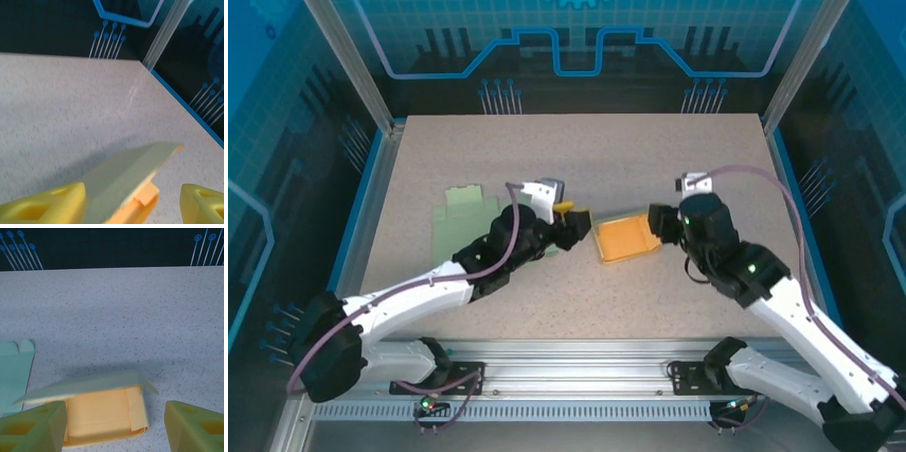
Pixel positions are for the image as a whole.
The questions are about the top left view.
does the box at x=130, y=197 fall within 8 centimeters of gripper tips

No

